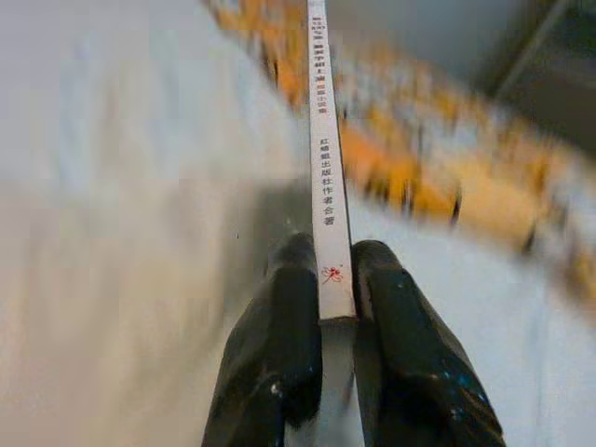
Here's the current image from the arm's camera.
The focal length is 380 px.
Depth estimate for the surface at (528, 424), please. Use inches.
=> 9.6
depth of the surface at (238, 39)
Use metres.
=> 0.647
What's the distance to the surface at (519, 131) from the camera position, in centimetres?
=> 84.9
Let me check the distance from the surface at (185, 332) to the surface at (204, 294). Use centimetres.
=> 2.7
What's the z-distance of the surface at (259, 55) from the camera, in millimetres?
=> 611
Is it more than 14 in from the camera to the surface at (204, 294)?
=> No.
